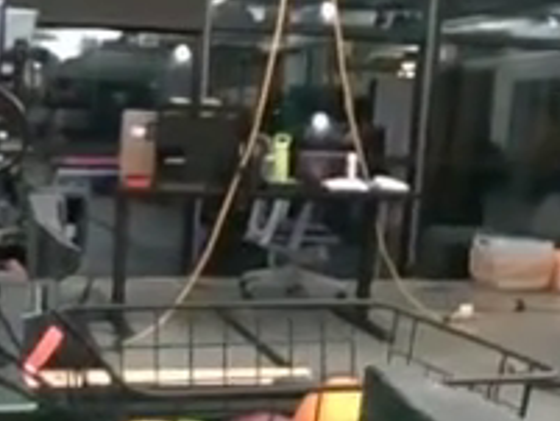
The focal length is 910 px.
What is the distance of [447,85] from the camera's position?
5.340 meters

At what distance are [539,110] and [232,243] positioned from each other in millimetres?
1897

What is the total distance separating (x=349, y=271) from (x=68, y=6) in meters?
2.048

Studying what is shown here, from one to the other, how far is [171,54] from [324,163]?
0.953 m

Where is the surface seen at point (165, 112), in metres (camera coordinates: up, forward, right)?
(0.458, 4.287, -0.547)

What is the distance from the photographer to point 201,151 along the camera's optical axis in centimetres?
435.5

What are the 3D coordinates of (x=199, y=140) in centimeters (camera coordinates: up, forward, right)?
(32.9, 434.7, -39.6)

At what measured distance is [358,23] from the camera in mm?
5097

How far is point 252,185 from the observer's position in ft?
15.083

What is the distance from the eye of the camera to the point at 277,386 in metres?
0.865

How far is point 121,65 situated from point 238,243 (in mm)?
1091

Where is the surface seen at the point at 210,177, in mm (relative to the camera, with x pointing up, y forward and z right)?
(158, 4370, -345)

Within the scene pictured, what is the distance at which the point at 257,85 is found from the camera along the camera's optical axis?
4.864 m

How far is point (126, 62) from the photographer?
455.5 cm

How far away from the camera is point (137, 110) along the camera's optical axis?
13.951 ft

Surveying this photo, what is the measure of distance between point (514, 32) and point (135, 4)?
2131mm

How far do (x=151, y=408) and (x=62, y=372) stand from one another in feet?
0.336

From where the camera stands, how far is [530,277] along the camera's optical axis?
5541mm
